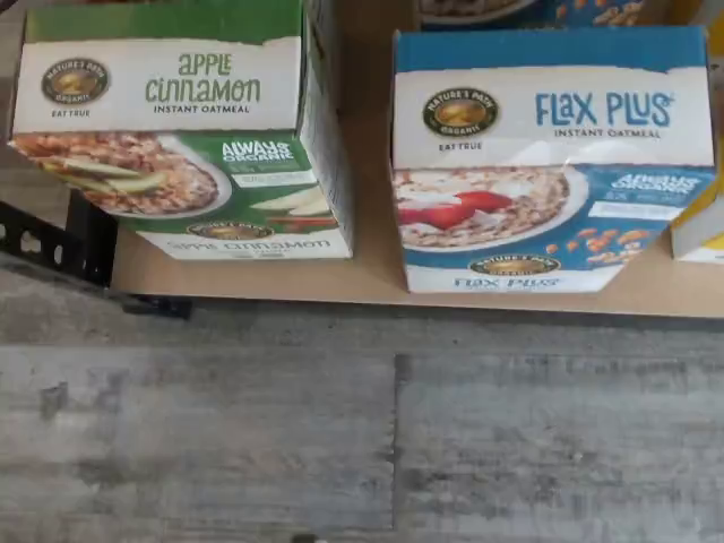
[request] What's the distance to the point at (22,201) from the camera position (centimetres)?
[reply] around 59.3 centimetres
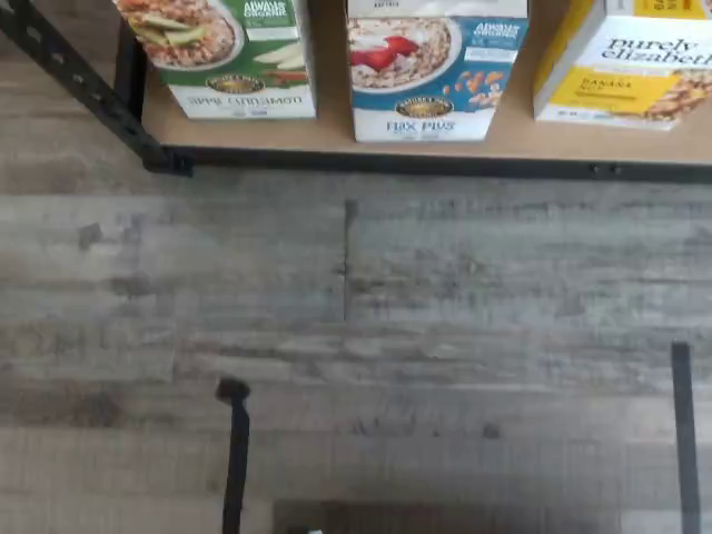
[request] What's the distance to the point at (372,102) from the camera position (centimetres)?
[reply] around 56.6 centimetres
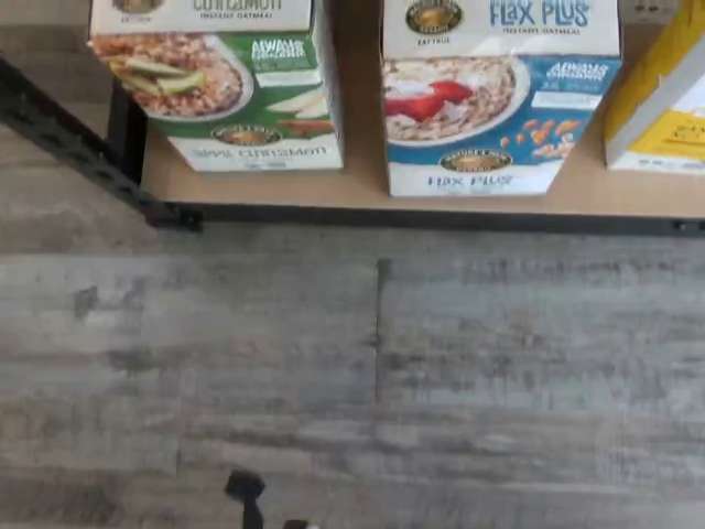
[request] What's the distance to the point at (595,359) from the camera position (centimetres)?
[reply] around 59.0 centimetres
